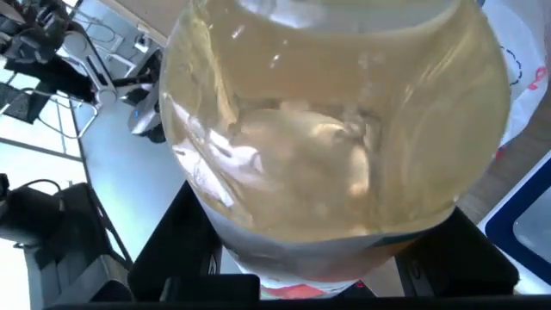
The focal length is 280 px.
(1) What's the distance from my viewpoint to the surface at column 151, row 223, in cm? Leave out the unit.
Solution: 159.1
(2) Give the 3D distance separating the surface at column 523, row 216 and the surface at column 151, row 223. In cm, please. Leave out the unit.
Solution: 167.8
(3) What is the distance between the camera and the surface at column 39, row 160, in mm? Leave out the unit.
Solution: 2173
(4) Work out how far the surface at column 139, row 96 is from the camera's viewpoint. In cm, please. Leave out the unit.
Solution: 170.9
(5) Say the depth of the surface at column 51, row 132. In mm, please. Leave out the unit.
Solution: 2430
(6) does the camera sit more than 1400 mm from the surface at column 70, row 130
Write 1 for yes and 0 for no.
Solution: 1
